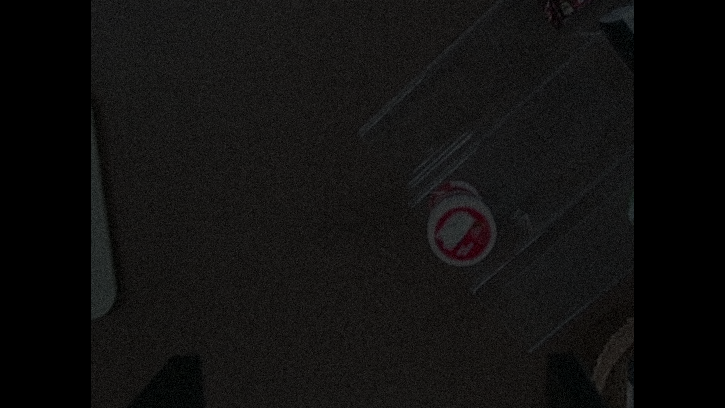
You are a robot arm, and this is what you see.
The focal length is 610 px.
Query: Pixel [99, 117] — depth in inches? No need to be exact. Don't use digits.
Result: Twenty-five inches.
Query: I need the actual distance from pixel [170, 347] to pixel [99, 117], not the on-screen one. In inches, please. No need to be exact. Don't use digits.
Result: Ten inches.
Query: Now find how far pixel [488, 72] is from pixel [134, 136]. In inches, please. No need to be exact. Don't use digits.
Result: Fourteen inches.
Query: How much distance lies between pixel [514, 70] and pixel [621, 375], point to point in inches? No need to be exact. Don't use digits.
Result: Thirteen inches.
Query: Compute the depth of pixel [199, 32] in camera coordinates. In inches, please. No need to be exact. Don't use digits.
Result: Twenty-four inches.
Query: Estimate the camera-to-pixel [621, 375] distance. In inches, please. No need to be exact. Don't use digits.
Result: Twenty-four inches.
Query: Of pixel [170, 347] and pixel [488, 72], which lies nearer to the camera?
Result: Pixel [488, 72].
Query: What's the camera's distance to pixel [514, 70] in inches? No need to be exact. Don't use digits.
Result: Twenty-three inches.
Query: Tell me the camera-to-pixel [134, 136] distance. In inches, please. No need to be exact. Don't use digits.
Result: Twenty-five inches.
